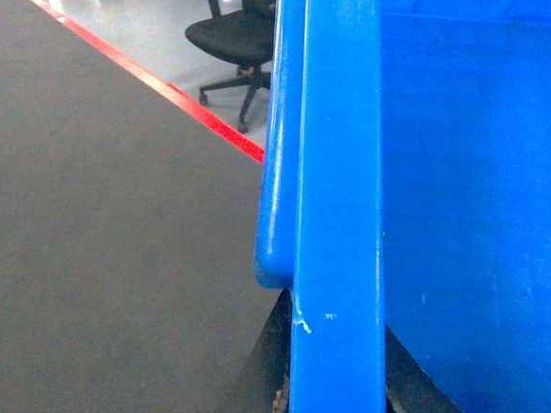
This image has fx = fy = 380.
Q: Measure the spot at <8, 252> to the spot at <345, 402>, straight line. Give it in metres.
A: 0.514 meters
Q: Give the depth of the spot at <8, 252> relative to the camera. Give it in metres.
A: 0.456 meters
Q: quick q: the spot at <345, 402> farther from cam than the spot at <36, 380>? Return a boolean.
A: False
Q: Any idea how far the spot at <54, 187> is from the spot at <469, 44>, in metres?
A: 0.535 meters
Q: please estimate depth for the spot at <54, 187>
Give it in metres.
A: 0.546 meters
